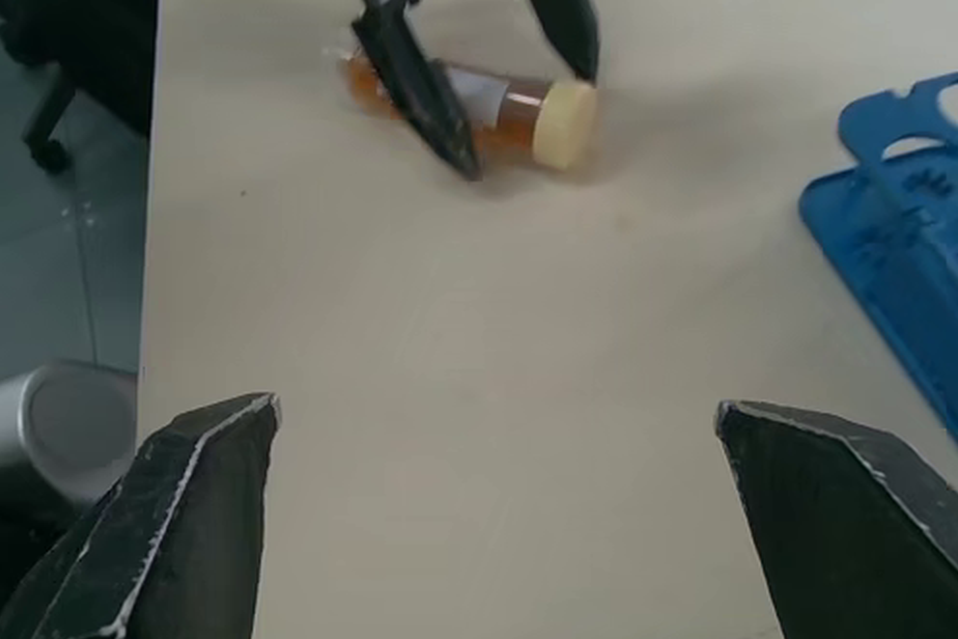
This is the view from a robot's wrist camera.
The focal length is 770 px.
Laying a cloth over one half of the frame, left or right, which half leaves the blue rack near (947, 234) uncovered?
Left
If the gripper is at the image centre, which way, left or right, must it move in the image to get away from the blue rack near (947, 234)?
Left
